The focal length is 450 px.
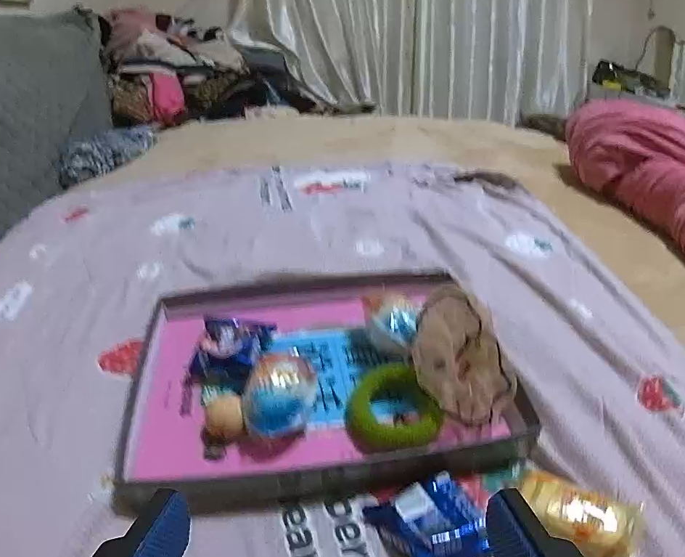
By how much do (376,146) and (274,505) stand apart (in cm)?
100.3

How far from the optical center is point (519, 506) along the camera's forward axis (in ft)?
0.308

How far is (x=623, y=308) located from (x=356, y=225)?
366mm

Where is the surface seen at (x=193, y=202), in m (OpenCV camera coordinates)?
(-0.246, -0.135, 0.720)

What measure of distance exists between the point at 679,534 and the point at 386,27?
269.7 cm

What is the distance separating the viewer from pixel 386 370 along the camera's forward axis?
0.353m

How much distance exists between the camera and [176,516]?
9.7cm

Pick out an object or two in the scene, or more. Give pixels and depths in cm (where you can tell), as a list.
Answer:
- blue wrapper (233,345): 37.1 cm
- blue snack pack (433,525): 22.7 cm
- green ring (394,415)
- brown cookie pack (458,354): 32.8 cm
- yellow snack pack (582,515): 21.7 cm
- shallow tray (305,484): 26.7 cm

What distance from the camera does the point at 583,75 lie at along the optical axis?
8.561 ft

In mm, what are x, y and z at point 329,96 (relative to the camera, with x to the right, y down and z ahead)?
(-71, -1067, 2461)

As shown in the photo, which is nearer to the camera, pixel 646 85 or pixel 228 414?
pixel 228 414

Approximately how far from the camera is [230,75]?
1.776 m

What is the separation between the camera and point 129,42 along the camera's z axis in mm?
1543

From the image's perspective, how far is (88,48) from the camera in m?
1.305

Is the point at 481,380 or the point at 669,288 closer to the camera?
the point at 481,380

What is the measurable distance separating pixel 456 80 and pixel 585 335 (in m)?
2.537

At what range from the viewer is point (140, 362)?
1.156ft

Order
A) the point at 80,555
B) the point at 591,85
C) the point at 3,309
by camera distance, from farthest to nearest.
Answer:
1. the point at 591,85
2. the point at 3,309
3. the point at 80,555
